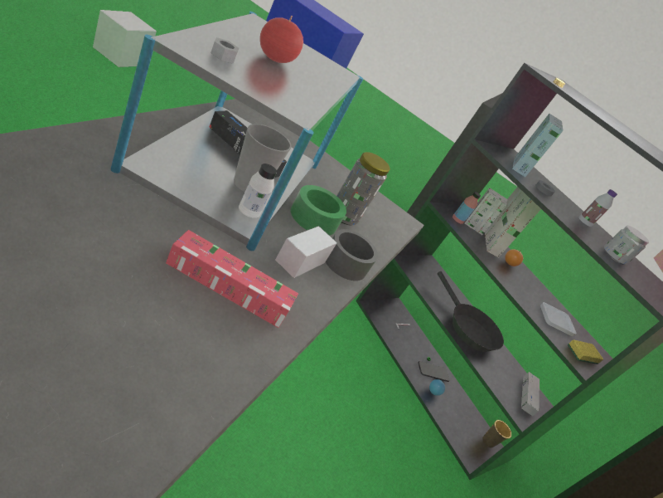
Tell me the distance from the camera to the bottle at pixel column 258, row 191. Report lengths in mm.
890
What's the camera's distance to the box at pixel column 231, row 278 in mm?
742
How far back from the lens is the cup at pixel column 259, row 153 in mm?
916
